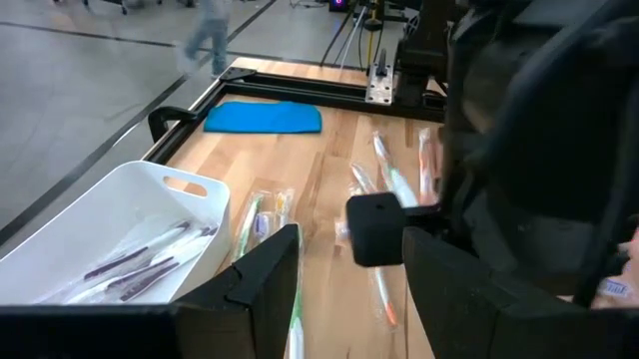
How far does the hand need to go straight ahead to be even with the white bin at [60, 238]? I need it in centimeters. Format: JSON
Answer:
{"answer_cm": 16.3}
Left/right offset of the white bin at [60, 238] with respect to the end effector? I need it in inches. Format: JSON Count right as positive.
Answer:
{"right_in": -10.0}
